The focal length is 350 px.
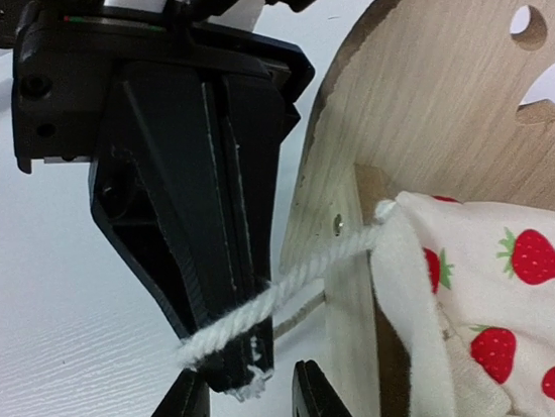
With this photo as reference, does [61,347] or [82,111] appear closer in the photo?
[82,111]

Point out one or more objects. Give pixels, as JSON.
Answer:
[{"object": "white cord", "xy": [276, 291]}]

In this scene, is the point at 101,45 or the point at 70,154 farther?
the point at 70,154

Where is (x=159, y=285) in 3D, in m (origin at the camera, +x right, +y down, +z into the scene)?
(-0.033, 0.022, 0.094)

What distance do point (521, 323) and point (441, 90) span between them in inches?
3.20

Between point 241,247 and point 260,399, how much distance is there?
0.159 metres

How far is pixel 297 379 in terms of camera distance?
87mm

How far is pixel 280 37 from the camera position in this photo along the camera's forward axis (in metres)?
0.425

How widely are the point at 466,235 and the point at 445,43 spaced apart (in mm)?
61

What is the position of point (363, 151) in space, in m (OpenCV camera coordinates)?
(0.035, -0.023, 0.136)

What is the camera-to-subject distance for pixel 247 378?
7.5cm

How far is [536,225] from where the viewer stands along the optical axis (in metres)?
0.083

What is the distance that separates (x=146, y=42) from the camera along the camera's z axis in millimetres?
79

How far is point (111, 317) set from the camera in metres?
0.212

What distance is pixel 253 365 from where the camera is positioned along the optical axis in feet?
0.249

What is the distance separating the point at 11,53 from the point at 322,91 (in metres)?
0.541

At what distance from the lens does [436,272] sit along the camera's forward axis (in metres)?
0.086

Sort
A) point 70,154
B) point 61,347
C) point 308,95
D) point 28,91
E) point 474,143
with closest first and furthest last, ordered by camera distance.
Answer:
point 28,91
point 70,154
point 474,143
point 61,347
point 308,95
